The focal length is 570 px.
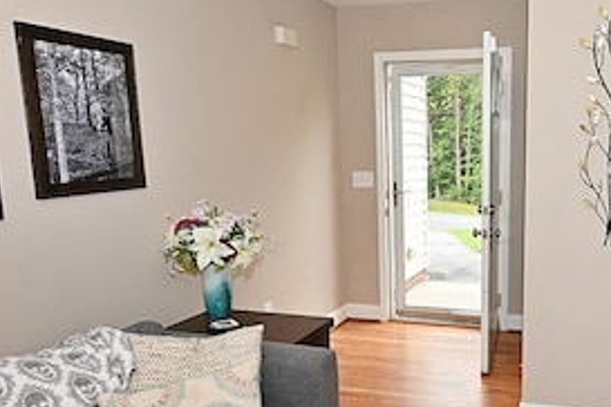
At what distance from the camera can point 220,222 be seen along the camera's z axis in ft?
9.04

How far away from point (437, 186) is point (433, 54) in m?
1.17

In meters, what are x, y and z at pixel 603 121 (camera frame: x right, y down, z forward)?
(1.41, -0.40, 2.49)

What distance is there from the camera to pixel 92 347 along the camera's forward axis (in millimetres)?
2207

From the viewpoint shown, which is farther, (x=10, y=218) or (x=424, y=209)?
(x=424, y=209)

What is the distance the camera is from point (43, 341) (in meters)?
2.46

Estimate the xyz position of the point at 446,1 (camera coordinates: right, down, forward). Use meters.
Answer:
(1.12, -1.56, 4.41)

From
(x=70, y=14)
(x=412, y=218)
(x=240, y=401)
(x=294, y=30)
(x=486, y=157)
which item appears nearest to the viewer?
(x=240, y=401)

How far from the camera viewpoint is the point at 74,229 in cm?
260

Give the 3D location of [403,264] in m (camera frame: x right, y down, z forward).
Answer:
(0.90, 0.54, 4.93)

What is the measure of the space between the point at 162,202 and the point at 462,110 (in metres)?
2.69

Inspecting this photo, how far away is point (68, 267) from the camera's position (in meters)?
2.57

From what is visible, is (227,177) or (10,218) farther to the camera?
(227,177)

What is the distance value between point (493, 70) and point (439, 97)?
3.72 feet

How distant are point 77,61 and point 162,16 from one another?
58 cm

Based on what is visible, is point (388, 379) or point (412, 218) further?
point (412, 218)

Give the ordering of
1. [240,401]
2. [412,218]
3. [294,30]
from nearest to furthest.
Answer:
1. [240,401]
2. [294,30]
3. [412,218]

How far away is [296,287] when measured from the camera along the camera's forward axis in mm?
4204

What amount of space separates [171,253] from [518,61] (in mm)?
2915

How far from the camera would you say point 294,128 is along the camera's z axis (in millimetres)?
4199

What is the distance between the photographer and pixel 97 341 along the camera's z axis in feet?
7.38

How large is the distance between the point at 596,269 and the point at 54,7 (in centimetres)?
256

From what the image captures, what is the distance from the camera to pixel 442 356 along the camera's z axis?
3968mm
